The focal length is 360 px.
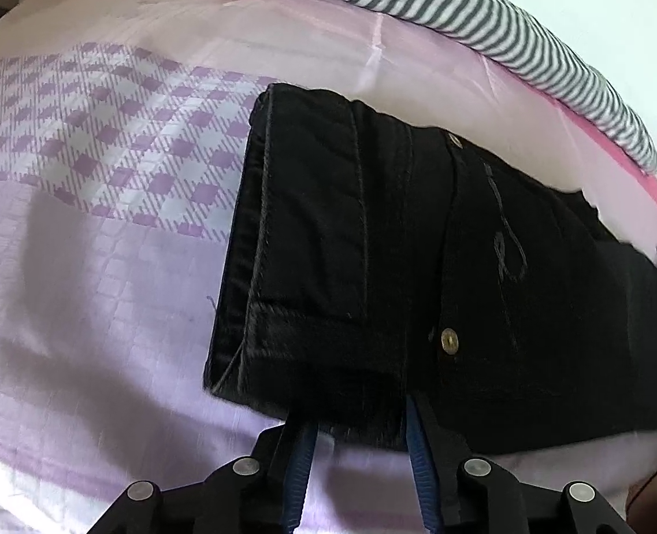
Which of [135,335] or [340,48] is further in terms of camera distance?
[340,48]

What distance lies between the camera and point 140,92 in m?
0.196

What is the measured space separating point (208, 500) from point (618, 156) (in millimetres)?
715

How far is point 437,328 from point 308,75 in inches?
8.47

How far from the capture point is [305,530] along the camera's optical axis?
0.128m

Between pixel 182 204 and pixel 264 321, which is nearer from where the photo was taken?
pixel 264 321

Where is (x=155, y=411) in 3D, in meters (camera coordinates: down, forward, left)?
(0.060, 0.132, 0.076)

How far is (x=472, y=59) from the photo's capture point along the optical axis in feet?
1.198

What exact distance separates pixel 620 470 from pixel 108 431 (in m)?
0.375

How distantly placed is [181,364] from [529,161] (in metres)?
0.345

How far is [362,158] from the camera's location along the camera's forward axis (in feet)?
0.459

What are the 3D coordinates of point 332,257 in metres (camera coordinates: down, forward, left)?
(-0.003, 0.116, -0.001)

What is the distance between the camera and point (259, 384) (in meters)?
0.102

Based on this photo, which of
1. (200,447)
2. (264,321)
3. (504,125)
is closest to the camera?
(264,321)

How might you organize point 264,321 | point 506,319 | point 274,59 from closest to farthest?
point 264,321 < point 506,319 < point 274,59

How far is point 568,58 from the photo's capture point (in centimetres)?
36.7

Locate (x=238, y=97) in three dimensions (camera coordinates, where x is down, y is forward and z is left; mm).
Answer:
(-116, 218, 62)

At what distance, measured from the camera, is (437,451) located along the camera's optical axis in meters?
0.076

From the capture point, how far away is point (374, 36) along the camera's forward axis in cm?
30.9

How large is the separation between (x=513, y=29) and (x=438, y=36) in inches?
3.98

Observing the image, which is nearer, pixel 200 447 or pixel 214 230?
pixel 200 447

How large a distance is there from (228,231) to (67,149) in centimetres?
12.1

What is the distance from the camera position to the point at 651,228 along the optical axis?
16.13 inches
